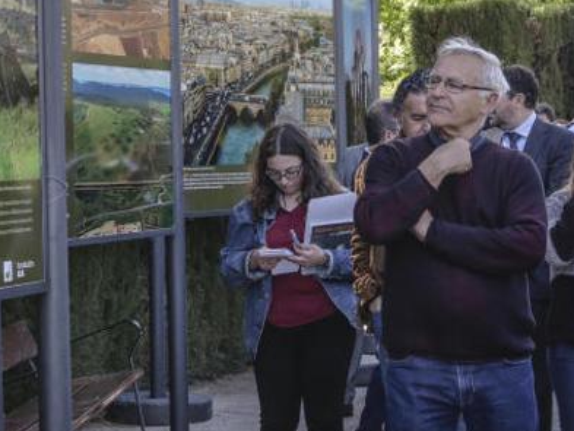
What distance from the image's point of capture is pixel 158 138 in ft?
25.5

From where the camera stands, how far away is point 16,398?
27.4ft

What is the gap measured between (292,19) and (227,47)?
2.76 ft

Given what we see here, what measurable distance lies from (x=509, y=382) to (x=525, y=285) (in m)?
0.35

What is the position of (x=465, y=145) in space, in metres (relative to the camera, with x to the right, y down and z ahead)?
(0.56, -0.22, 4.80)

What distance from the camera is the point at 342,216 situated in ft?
21.4

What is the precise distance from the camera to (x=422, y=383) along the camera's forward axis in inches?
192

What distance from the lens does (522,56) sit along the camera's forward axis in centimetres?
1954

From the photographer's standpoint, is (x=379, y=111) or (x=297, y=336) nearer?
(x=297, y=336)

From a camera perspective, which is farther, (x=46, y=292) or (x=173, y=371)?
(x=173, y=371)

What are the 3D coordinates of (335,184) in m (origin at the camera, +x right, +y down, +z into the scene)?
(0.22, -0.14, 6.90)

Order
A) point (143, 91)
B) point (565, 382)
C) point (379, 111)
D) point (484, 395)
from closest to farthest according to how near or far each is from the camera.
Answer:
point (484, 395) < point (565, 382) < point (143, 91) < point (379, 111)

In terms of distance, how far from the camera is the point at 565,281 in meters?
6.46

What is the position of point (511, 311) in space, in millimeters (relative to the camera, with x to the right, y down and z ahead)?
(723, 310, 4908)

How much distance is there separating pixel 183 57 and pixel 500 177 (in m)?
4.70

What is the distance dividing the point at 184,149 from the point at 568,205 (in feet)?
11.4

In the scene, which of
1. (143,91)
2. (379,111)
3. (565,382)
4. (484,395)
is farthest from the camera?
(379,111)

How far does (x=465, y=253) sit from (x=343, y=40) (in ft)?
21.7

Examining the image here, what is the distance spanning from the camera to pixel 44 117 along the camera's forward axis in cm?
524

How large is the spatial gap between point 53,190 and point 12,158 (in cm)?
29

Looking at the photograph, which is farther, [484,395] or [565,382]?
[565,382]

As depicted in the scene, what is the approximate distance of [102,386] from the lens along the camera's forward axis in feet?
25.8

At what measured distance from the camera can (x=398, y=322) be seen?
4936mm
